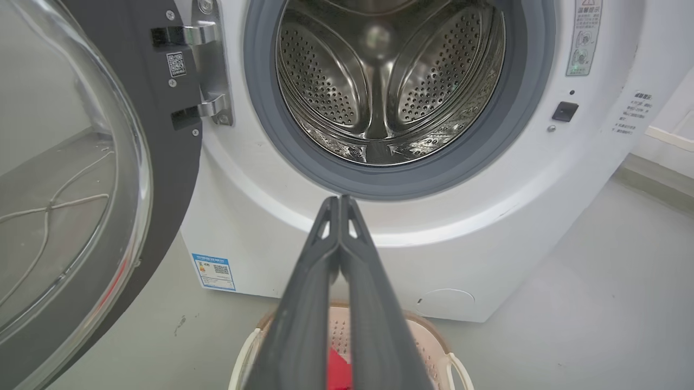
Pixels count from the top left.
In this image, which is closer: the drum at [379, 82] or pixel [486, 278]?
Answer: Pixel [486, 278]
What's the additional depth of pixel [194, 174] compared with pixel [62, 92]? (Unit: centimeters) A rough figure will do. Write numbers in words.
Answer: Fourteen centimetres
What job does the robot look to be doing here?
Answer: Probably loading or unloading laundry
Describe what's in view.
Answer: A gripper points toward an open, white front-loading washing machine with an empty metal drum, and a basket holding something red sits on the grey floor below.
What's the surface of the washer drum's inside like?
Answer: It's shiny metal dotted with lots of small holes.
